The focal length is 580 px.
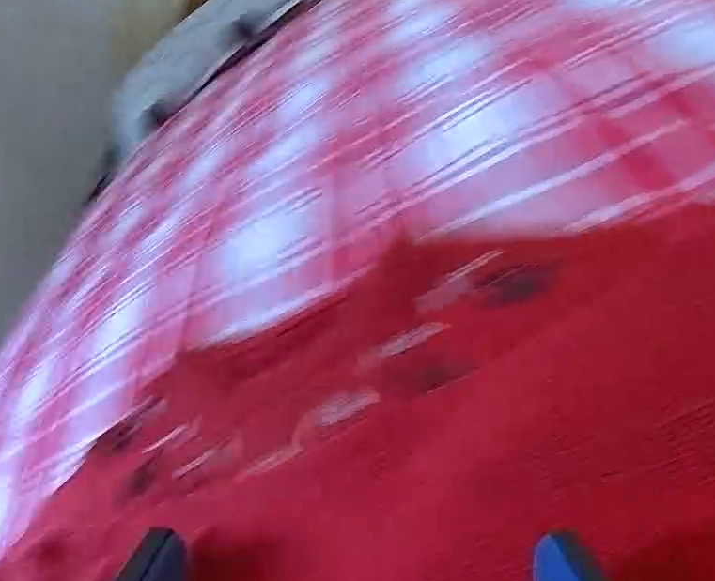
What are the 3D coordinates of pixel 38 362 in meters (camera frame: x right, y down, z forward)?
(-0.376, 0.073, 0.601)

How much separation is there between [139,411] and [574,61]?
0.351 metres

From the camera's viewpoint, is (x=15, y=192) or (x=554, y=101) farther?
(x=15, y=192)

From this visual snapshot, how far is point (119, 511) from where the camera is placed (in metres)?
0.265

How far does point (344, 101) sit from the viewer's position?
1.741 ft

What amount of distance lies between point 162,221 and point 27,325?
0.337 metres

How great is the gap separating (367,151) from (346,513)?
0.290 meters

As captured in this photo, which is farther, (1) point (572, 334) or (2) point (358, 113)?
(2) point (358, 113)

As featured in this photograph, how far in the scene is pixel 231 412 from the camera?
27.0 cm

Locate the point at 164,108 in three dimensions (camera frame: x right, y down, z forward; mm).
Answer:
(-437, -432, 1236)

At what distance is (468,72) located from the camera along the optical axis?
16.24 inches

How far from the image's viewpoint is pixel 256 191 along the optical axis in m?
0.483

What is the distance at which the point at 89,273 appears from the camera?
708mm

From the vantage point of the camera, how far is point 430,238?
0.279m

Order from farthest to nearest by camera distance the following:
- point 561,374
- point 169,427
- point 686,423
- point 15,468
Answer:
point 15,468 → point 169,427 → point 561,374 → point 686,423

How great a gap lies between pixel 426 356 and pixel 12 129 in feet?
7.256

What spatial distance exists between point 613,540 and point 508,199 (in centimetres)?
18.1

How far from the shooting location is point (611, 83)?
29.1 centimetres

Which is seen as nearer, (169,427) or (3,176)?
(169,427)

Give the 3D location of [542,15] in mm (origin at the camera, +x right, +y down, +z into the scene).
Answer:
(150, -233, 422)

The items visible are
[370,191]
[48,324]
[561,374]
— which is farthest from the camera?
[48,324]

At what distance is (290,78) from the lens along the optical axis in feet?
2.479

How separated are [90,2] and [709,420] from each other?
78.16 inches
